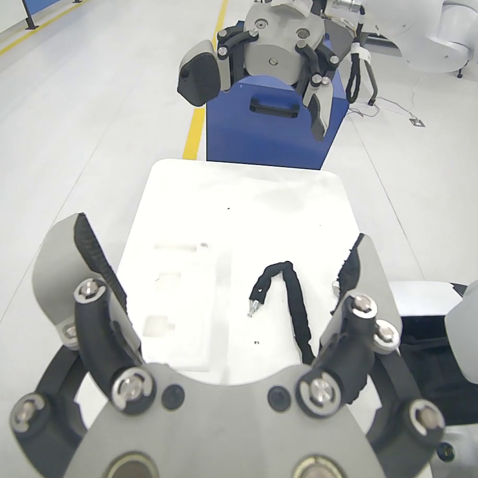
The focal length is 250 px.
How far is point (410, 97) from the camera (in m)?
2.58
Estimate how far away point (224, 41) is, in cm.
22.3
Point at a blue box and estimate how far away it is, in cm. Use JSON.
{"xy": [238, 135], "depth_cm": 80.0}
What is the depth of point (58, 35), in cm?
297.4
